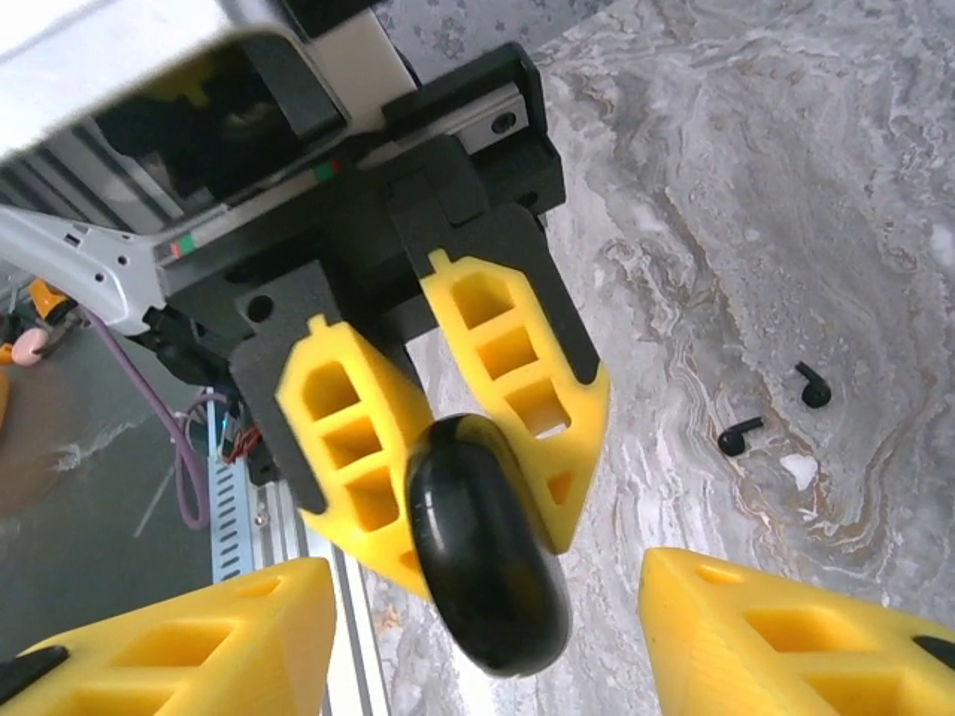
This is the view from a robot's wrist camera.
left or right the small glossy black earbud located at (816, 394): Right.
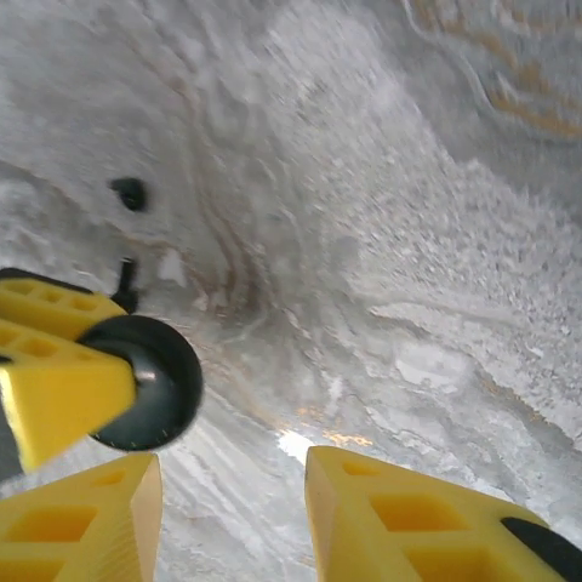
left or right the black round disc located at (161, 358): Left.
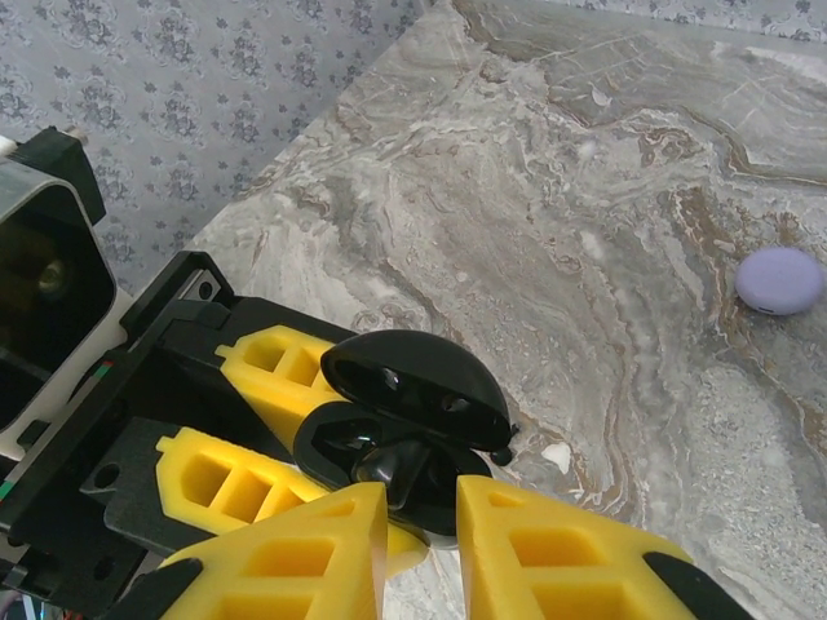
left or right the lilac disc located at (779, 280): Right.
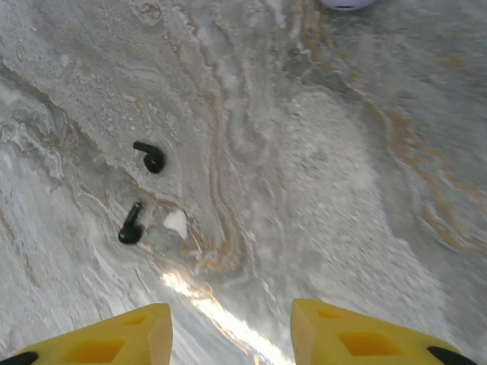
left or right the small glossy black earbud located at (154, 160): Left.
